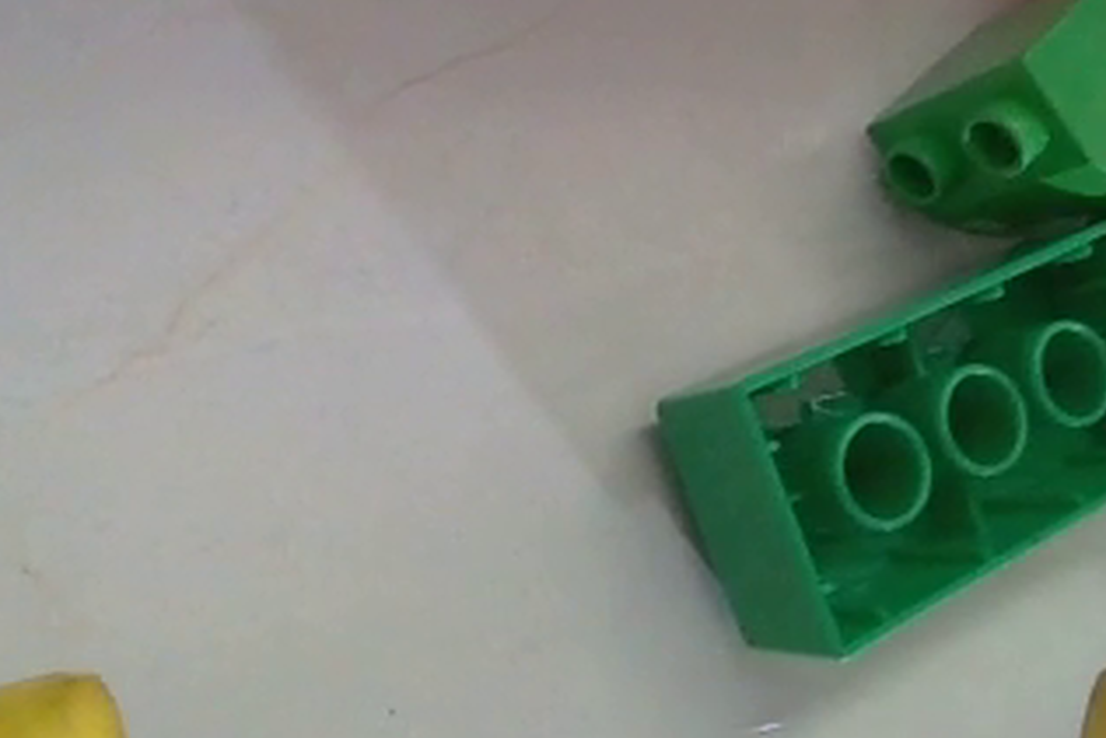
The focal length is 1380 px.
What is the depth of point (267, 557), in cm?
14.6
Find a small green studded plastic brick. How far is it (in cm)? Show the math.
Position in the image: (869, 470)
Edges: (885, 317), (990, 569)
Size in pixels = √((990 - 885)² + (569 - 317)²) = 273 px
Physical size ≈ 3.1 cm
Depth = focal length × physical size / size in pixels = 1380 × 3.1 / 273 = 15.7 cm
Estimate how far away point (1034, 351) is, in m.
0.166
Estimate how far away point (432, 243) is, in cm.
16.1
